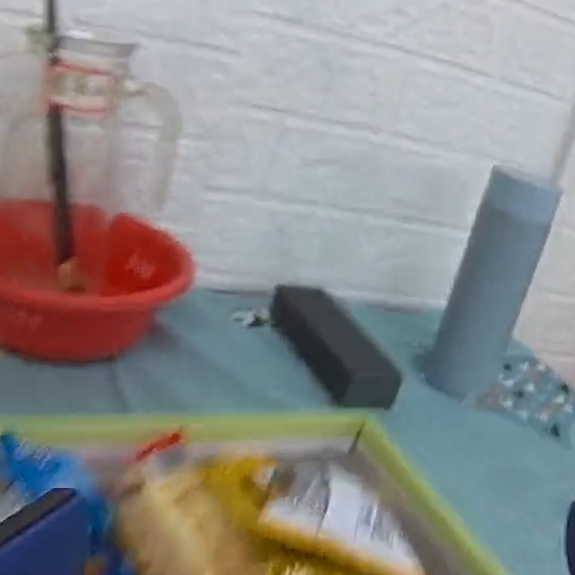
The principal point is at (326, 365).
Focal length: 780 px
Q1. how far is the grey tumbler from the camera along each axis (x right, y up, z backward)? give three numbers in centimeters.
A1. (14.3, 8.3, -58.9)

